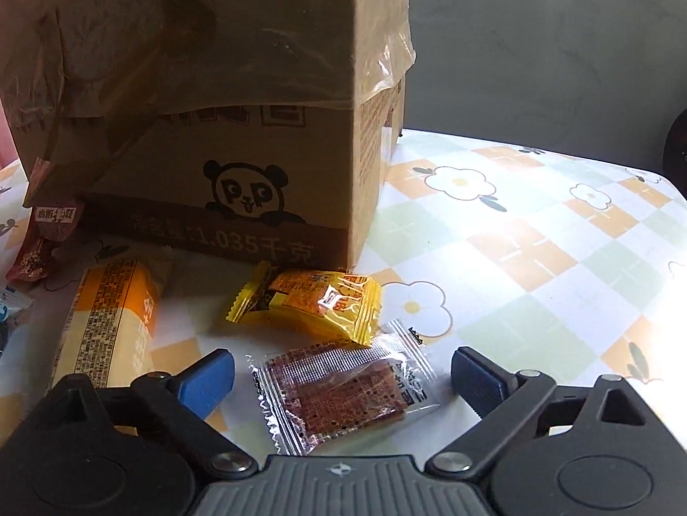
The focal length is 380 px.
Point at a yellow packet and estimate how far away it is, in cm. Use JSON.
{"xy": [319, 303], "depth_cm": 17.2}
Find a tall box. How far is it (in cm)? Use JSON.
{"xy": [211, 84], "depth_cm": 14.1}
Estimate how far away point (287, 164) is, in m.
0.163
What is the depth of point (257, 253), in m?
0.203
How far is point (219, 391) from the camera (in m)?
0.114
